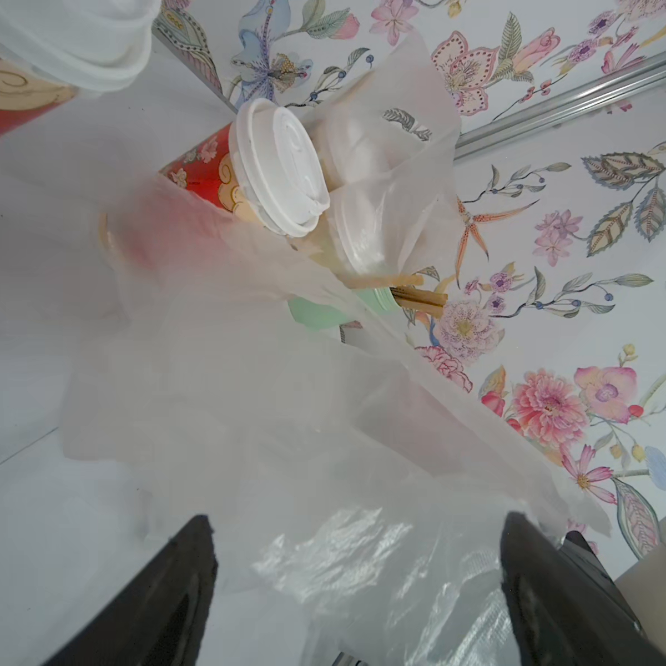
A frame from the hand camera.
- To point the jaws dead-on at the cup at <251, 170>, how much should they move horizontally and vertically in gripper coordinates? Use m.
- Shift 0.065 m to the left and 0.064 m up.
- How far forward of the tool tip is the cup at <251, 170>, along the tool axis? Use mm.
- Approx. 178 mm.
